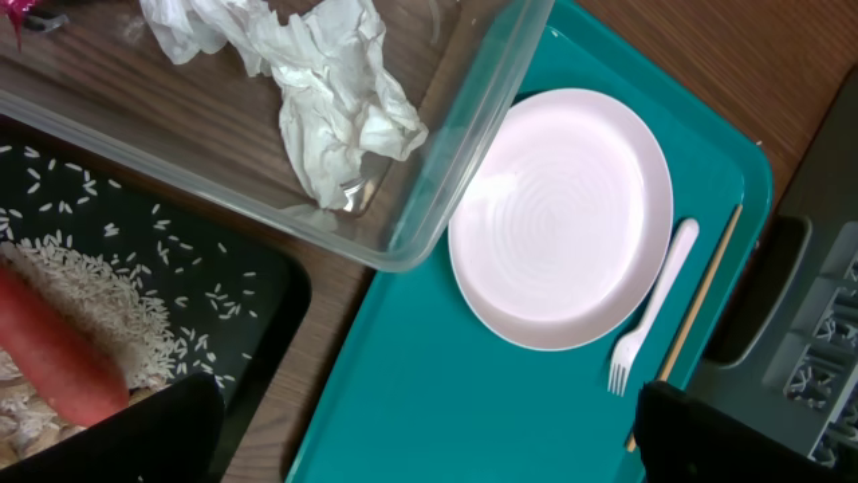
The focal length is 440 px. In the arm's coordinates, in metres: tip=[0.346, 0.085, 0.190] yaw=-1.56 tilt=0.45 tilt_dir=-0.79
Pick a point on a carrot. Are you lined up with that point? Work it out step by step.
Carrot: at (73, 374)
Spot straight below the gripper: (328, 250)
Gap right in the image ≈ -0.135 m
Gap up in the image ≈ -0.057 m
Image right, in the arm's axes = (cos(yaw), sin(yaw)) = (cos(-1.56), sin(-1.56)) = (0.011, -1.000)
Image up, in the arm's axes = (-sin(yaw), cos(yaw)) = (1.000, 0.011)
Move = gap right × image right + gap up × image up = -0.135 × (0.011, -1.000) + (-0.057) × (1.000, 0.011) = (-0.058, 0.134) m
New position = tip + move = (0.346, 0.085) + (-0.058, 0.134) = (0.288, 0.219) m
Length of the move = √((-0.058)² + 0.134²) = 0.146 m
Lined up (within 0.02 m)? 0.146 ≥ 0.02, so no
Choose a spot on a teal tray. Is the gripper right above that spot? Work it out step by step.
Teal tray: at (451, 407)
Spot straight below the gripper: (328, 250)
Gap right in the image ≈ 0.088 m
Gap up in the image ≈ -0.124 m
Image right, in the arm's axes = (cos(yaw), sin(yaw)) = (cos(-1.56), sin(-1.56)) = (0.011, -1.000)
Image up, in the arm's axes = (-sin(yaw), cos(yaw)) = (1.000, 0.011)
Move = gap right × image right + gap up × image up = 0.088 × (0.011, -1.000) + (-0.124) × (1.000, 0.011) = (-0.123, -0.089) m
New position = tip + move = (0.346, 0.085) + (-0.123, -0.089) = (0.223, -0.004) m
Length of the move = √((-0.123)² + (-0.089)²) = 0.152 m
Lined up (within 0.02 m)? 0.152 ≥ 0.02, so no
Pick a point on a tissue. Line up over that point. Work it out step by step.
Tissue: at (350, 116)
Spot straight below the gripper: (328, 250)
Gap right in the image ≈ 0.013 m
Gap up in the image ≈ 0.083 m
Image right, in the arm's axes = (cos(yaw), sin(yaw)) = (cos(-1.56), sin(-1.56)) = (0.011, -1.000)
Image up, in the arm's axes = (-sin(yaw), cos(yaw)) = (1.000, 0.011)
Move = gap right × image right + gap up × image up = 0.013 × (0.011, -1.000) + 0.083 × (1.000, 0.011) = (0.083, -0.012) m
New position = tip + move = (0.346, 0.085) + (0.083, -0.012) = (0.429, 0.073) m
Length of the move = √(0.083² + (-0.012)²) = 0.084 m
Lined up before moving (within 0.02 m)? 0.084 ≥ 0.02, so no
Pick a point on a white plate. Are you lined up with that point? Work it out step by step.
White plate: at (561, 223)
Spot straight below the gripper: (328, 250)
Gap right in the image ≈ 0.170 m
Gap up in the image ≈ 0.014 m
Image right, in the arm's axes = (cos(yaw), sin(yaw)) = (cos(-1.56), sin(-1.56)) = (0.011, -1.000)
Image up, in the arm's axes = (-sin(yaw), cos(yaw)) = (1.000, 0.011)
Move = gap right × image right + gap up × image up = 0.170 × (0.011, -1.000) + 0.014 × (1.000, 0.011) = (0.016, -0.170) m
New position = tip + move = (0.346, 0.085) + (0.016, -0.170) = (0.362, -0.085) m
Length of the move = √(0.016² + (-0.170)²) = 0.171 m
Lined up (within 0.02 m)? 0.171 ≥ 0.02, so no
